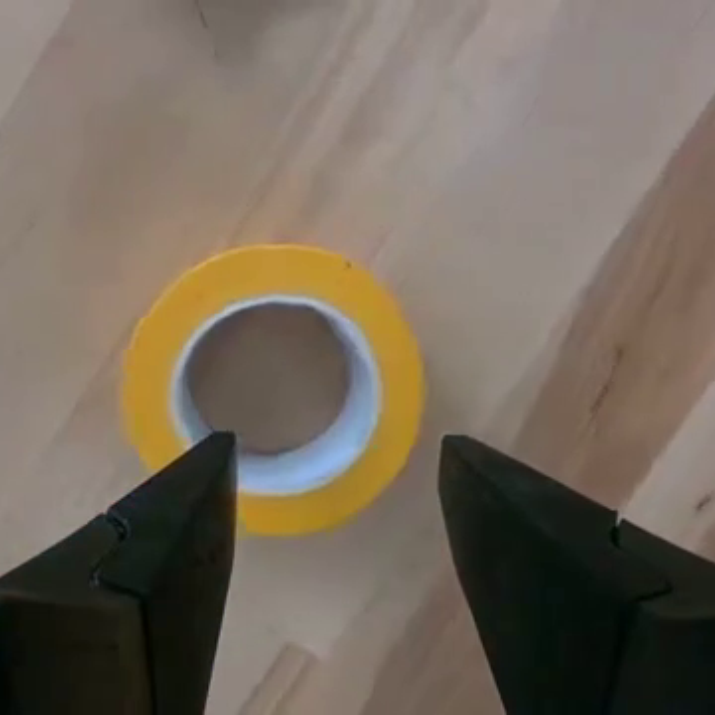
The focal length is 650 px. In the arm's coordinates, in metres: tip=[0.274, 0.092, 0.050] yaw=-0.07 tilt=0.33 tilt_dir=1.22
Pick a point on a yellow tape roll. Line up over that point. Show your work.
Yellow tape roll: at (275, 388)
Where the gripper would land: (304, 433)
Gap right in the picture ≈ -0.007 m
Gap up in the picture ≈ 0.012 m
Picture right, in the arm's axes = (cos(yaw), sin(yaw)) = (cos(-0.07), sin(-0.07)) = (0.998, -0.070)
Picture up, in the arm's axes = (-sin(yaw), cos(yaw)) = (0.070, 0.998)
Move = gap right · picture right + gap up · picture up = -0.007 · (0.998, -0.070) + 0.012 · (0.070, 0.998) = (-0.006, 0.012) m
Target = tip + move = (0.274, 0.092) + (-0.006, 0.012) = (0.268, 0.104) m
Length of the move = √((-0.006)² + 0.012²) = 0.013 m
Lined up to begin with (within 0.02 m)? 0.013 < 0.02, so yes
